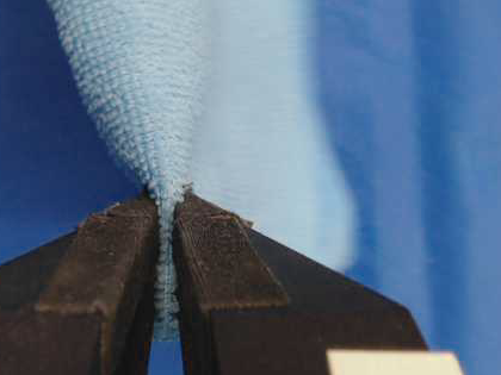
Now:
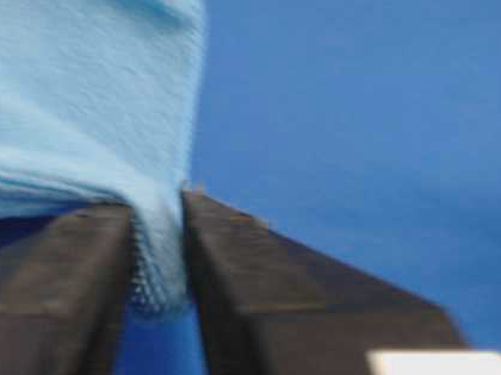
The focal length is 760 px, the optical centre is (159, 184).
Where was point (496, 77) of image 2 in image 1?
out of view
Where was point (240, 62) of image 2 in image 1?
out of view
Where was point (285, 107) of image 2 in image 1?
out of view
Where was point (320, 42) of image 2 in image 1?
out of view
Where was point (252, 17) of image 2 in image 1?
out of view
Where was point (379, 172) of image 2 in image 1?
out of view
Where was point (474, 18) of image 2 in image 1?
out of view
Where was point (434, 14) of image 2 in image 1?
out of view
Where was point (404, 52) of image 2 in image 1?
out of view
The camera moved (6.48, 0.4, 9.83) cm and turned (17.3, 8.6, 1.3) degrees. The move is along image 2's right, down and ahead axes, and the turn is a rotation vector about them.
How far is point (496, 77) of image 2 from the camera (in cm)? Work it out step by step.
Same point in image 1: out of view, so can't triangulate
Depth by eye ≈ 25.4 cm
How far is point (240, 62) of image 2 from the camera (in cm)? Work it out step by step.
Same point in image 1: out of view, so can't triangulate
Depth by eye ≈ 24.4 cm
